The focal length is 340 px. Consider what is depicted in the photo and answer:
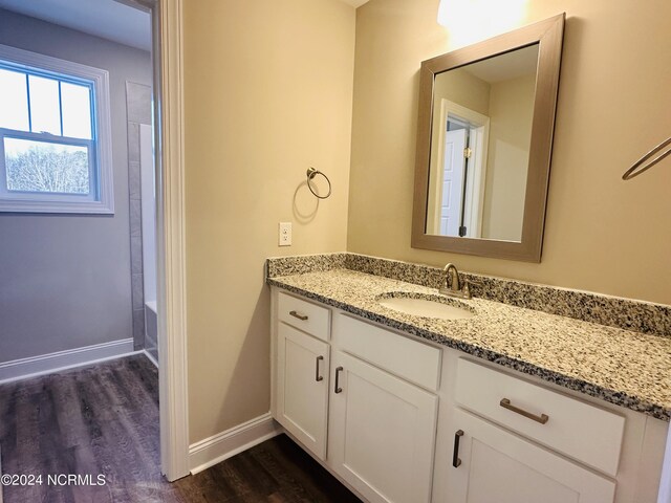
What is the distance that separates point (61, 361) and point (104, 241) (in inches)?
36.0

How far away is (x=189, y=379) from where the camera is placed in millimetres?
1548

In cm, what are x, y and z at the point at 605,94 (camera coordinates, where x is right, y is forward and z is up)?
(89, 112, 51)

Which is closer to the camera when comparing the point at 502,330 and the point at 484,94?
the point at 502,330

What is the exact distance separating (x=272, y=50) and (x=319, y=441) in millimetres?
1810

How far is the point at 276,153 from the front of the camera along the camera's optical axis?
66.6 inches

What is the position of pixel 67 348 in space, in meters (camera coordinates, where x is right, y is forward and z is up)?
(-1.98, 2.53, -0.72)

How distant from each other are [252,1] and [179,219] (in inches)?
40.7

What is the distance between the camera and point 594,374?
0.76 m

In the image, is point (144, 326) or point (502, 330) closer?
point (502, 330)

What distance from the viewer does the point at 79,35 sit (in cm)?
239

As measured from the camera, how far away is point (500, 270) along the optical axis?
4.65ft

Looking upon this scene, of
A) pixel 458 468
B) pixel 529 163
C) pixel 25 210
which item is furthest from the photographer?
pixel 25 210

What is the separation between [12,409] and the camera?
1989 mm

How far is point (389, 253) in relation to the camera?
6.07 feet

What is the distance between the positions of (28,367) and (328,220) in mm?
2344

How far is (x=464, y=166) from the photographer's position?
152cm

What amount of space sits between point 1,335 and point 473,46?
10.7 feet

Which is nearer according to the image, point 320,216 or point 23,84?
point 320,216

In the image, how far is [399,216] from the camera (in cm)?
179

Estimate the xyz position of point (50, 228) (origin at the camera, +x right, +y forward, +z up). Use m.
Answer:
(-1.99, 2.39, 0.16)

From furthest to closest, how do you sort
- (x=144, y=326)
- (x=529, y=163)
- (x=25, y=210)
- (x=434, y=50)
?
(x=144, y=326)
(x=25, y=210)
(x=434, y=50)
(x=529, y=163)

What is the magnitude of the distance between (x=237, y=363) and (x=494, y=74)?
5.68 feet
